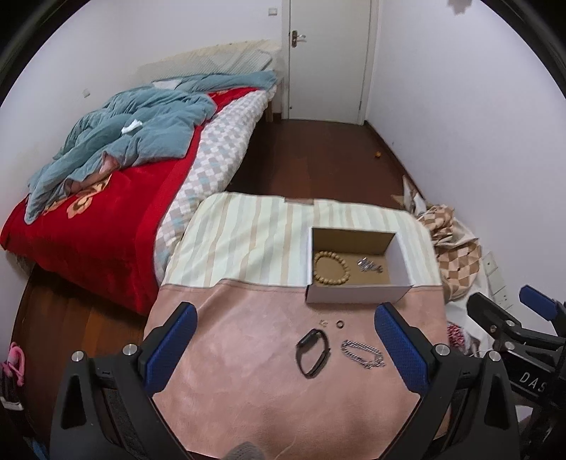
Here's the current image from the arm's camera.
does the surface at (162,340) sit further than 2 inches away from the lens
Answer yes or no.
yes
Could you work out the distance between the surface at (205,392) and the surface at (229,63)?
about 93.1 inches
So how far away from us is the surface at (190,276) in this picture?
about 15.4 inches
